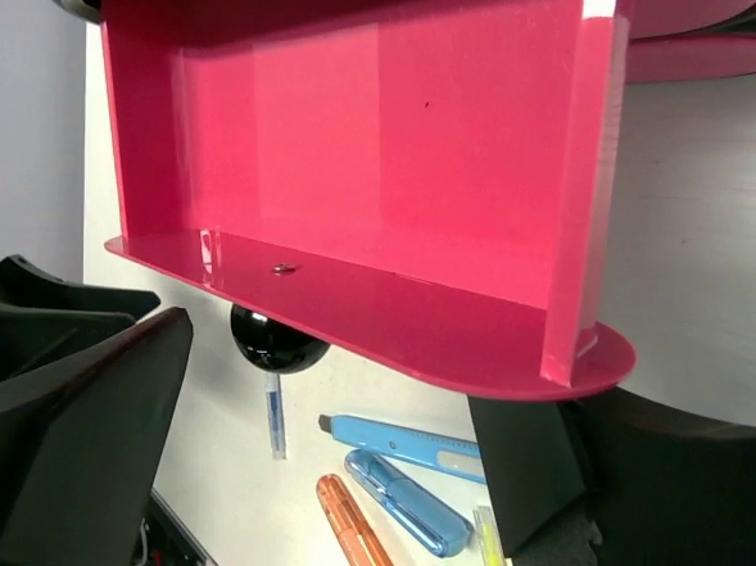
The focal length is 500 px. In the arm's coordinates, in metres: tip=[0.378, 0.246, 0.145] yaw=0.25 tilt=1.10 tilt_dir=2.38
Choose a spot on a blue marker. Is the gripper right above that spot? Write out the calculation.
Blue marker: pixel (440, 453)
Going straight down, the gripper lands at: (324, 321)
Offset right in the image ≈ -0.044 m (measured in the arm's xy plane; from this camera angle, the point appears right of the landing spot)
Offset up in the image ≈ -0.088 m
Image right, in the arm's axes = (cos(yaw), sin(yaw)) = (cos(0.25), sin(0.25)) = (0.969, 0.247)
Image up, in the arm's axes = (-sin(yaw), cos(yaw)) = (-0.247, 0.969)
Move = offset right × image right + offset up × image up = -0.044 × (0.969, 0.247) + (-0.088) × (-0.247, 0.969) = (-0.021, -0.096) m
New position = tip + move = (0.378, 0.246) + (-0.021, -0.096) = (0.357, 0.150) m
Distance to move = √((-0.021)² + (-0.096)²) = 0.098 m
Lined up (within 0.02 m)? 0.098 ≥ 0.02, so no
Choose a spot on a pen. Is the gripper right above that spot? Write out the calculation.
Pen: pixel (361, 546)
Going straight down, the gripper lands at: (324, 321)
Offset right in the image ≈ -0.105 m (measured in the arm's xy plane; from this camera angle, the point appears right of the landing spot)
Offset up in the image ≈ -0.166 m
Image right, in the arm's axes = (cos(yaw), sin(yaw)) = (cos(0.25), sin(0.25)) = (0.969, 0.247)
Image up, in the arm's axes = (-sin(yaw), cos(yaw)) = (-0.247, 0.969)
Move = offset right × image right + offset up × image up = -0.105 × (0.969, 0.247) + (-0.166) × (-0.247, 0.969) = (-0.061, -0.187) m
New position = tip + move = (0.378, 0.246) + (-0.061, -0.187) = (0.317, 0.059) m
Distance to move = √((-0.061)² + (-0.187)²) = 0.197 m
Lined up (within 0.02 m)? 0.197 ≥ 0.02, so no
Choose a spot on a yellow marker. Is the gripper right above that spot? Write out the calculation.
Yellow marker: pixel (480, 517)
Going straight down, the gripper lands at: (324, 321)
Offset right in the image ≈ -0.025 m (measured in the arm's xy plane; from this camera angle, the point appears right of the landing spot)
Offset up in the image ≈ -0.119 m
Image right, in the arm's axes = (cos(yaw), sin(yaw)) = (cos(0.25), sin(0.25)) = (0.969, 0.247)
Image up, in the arm's axes = (-sin(yaw), cos(yaw)) = (-0.247, 0.969)
Move = offset right × image right + offset up × image up = -0.025 × (0.969, 0.247) + (-0.119) × (-0.247, 0.969) = (0.005, -0.121) m
New position = tip + move = (0.378, 0.246) + (0.005, -0.121) = (0.383, 0.125) m
Distance to move = √(0.005² + (-0.121)²) = 0.121 m
Lined up (within 0.02 m)? 0.121 ≥ 0.02, so no
